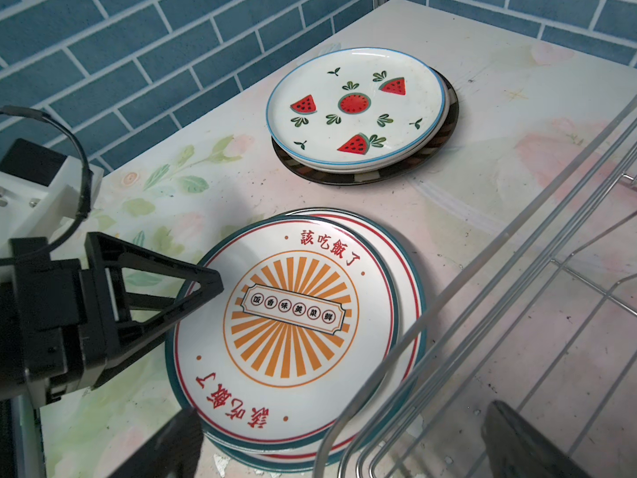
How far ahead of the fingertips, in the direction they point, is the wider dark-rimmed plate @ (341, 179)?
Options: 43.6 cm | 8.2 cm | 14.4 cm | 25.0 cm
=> 25.0 cm
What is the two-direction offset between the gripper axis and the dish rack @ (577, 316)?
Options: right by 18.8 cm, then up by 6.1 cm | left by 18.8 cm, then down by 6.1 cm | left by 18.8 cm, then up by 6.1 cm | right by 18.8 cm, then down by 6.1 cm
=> right by 18.8 cm, then down by 6.1 cm
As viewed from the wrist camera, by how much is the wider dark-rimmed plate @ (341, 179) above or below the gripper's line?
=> Up by 0.6 cm.
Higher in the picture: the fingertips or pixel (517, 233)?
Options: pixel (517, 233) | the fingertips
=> pixel (517, 233)
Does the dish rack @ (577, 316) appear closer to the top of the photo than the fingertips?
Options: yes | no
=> yes
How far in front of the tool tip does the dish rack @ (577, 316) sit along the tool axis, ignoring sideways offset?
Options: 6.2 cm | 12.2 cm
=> 12.2 cm
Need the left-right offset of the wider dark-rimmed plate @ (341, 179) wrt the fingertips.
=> Right by 0.7 cm.
